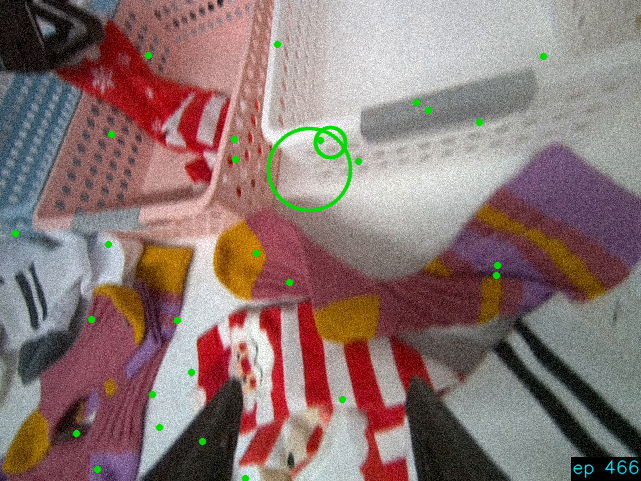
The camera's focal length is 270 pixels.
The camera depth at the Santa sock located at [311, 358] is 0.188 meters.
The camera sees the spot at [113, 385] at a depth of 0.244 meters.
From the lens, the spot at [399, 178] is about 0.218 meters away.
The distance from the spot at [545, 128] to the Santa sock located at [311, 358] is 0.200 meters.
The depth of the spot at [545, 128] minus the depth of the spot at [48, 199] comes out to -0.092 meters.
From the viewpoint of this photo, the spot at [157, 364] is 0.248 meters away.
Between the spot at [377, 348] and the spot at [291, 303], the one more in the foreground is the spot at [377, 348].
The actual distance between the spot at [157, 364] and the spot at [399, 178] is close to 0.264 meters.
